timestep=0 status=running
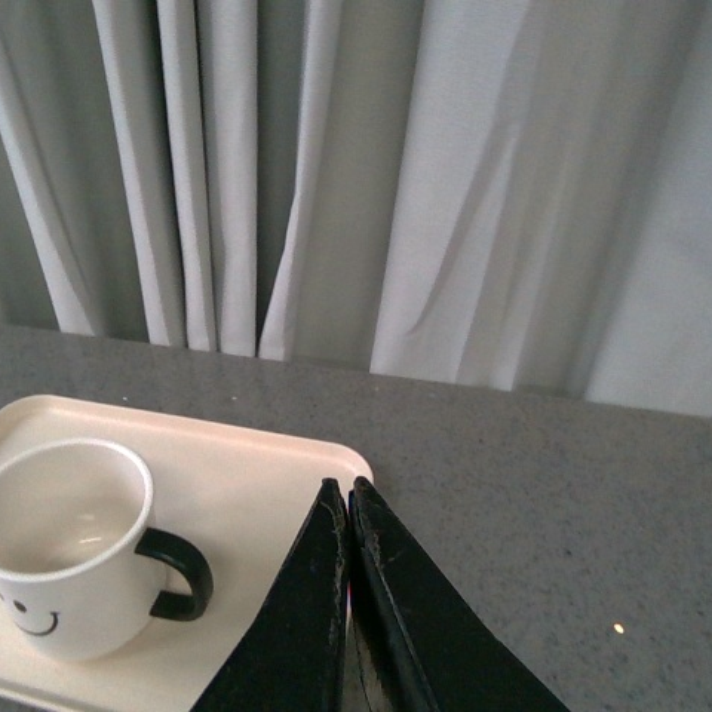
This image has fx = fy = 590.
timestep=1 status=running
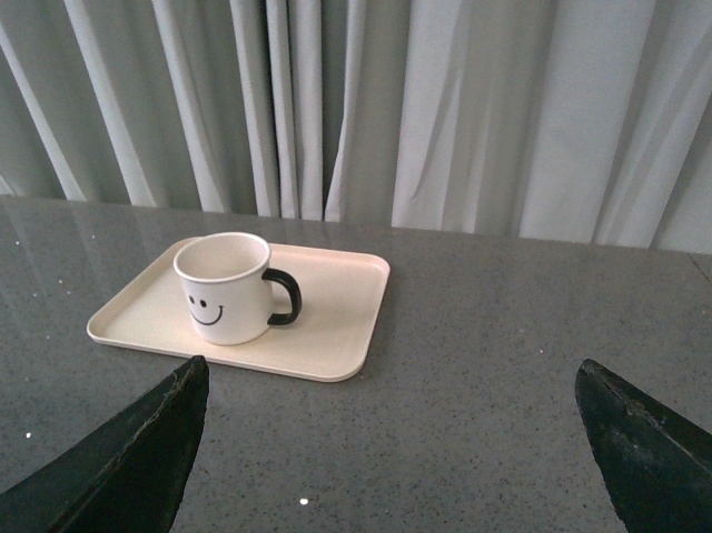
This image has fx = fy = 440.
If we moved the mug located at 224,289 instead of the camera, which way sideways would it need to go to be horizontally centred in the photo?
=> right
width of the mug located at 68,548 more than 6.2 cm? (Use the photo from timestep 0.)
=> yes
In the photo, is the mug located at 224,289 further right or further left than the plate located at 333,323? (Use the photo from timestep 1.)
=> left
